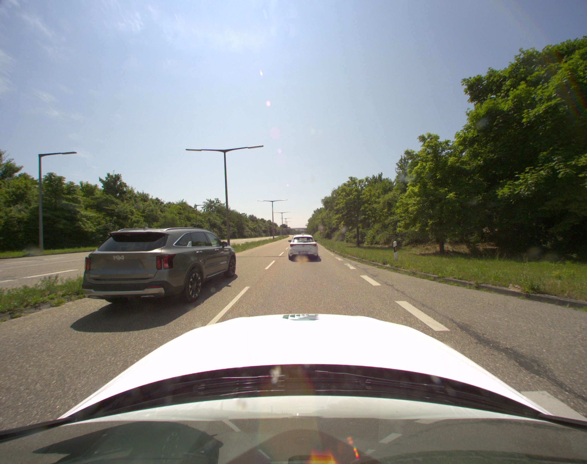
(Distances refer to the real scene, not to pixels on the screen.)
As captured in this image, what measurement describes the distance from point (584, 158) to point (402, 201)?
23.6ft

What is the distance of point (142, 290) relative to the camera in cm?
360

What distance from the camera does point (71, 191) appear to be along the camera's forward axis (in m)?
25.2

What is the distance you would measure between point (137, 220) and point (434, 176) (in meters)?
41.9

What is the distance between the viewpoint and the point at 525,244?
12.7 meters

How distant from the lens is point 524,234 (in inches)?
507

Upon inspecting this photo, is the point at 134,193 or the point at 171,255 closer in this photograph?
the point at 171,255

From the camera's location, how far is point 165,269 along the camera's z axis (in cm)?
393

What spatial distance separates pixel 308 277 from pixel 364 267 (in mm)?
3212

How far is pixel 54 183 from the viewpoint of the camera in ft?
78.5

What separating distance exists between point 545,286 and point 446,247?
480 inches

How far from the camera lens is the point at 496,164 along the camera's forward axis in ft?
39.8

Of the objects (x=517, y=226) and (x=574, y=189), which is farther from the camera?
(x=517, y=226)

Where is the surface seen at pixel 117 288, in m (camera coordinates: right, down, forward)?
(-2.80, 0.88, 3.42)

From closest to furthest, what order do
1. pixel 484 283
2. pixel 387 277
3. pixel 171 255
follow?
pixel 171 255 → pixel 484 283 → pixel 387 277

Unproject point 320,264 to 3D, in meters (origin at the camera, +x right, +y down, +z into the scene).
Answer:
(1.12, 1.64, 10.79)

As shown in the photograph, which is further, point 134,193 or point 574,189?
point 134,193

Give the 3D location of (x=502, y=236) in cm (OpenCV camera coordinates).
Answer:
(1262, 34, 1353)

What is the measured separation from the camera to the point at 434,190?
43.0ft

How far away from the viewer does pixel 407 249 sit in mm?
17890

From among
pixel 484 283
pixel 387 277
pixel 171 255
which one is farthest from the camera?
pixel 387 277

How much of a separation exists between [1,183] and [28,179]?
2.89 m

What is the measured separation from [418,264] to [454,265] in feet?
4.00
